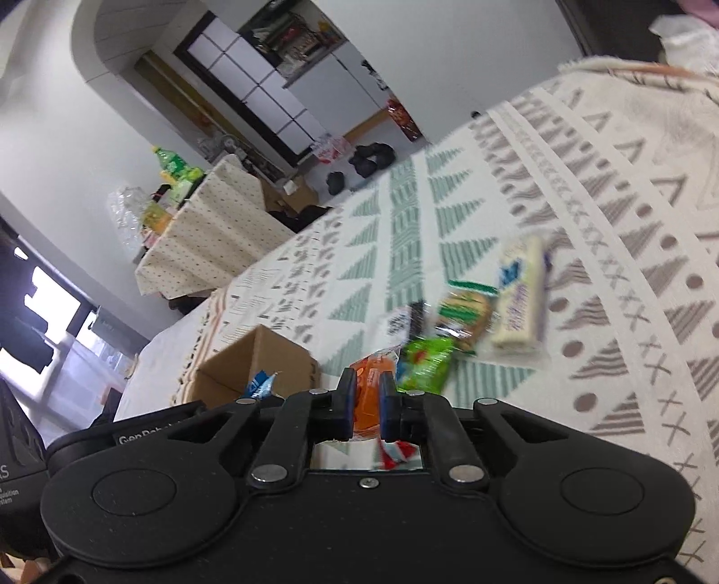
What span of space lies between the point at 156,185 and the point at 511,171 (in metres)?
1.926

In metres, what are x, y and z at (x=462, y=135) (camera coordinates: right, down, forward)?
(0.166, -0.284, 0.534)

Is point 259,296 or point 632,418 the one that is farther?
point 259,296

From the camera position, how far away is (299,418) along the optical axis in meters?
0.080

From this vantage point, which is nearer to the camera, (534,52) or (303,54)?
(534,52)

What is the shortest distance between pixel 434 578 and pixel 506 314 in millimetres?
244

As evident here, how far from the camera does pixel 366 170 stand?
6.308 ft

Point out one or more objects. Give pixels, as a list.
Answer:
- orange packet (373, 382)

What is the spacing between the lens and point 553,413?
20.4 cm

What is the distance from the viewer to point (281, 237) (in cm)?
110.8

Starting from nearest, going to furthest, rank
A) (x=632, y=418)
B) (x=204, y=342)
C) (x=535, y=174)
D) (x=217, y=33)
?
1. (x=632, y=418)
2. (x=535, y=174)
3. (x=204, y=342)
4. (x=217, y=33)

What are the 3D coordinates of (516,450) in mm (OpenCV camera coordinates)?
(32, 33, 61)

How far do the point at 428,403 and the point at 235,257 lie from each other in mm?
1060

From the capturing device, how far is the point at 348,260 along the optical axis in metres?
0.546

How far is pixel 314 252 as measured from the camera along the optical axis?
666 mm

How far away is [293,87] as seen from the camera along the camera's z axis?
2.316 metres

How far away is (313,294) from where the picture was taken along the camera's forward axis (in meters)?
0.552

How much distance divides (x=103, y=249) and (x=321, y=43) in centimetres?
230.4
